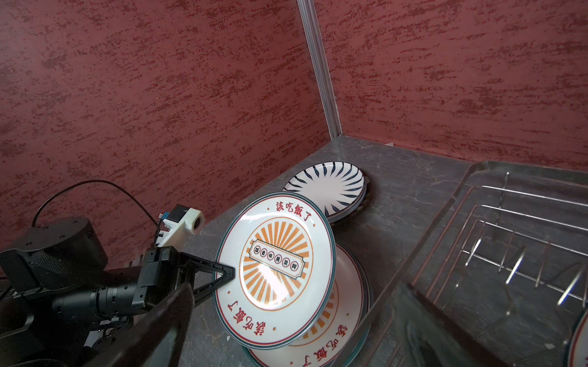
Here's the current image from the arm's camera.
Q1. To retreat from the dish rack at (497, 261), should a gripper at the image's centre head left or right in the picture?
A1. left

Q2. If this photo were flipped left to right, which half would the part of the dish rack at (497, 261) appear in, right or left?
A2. left

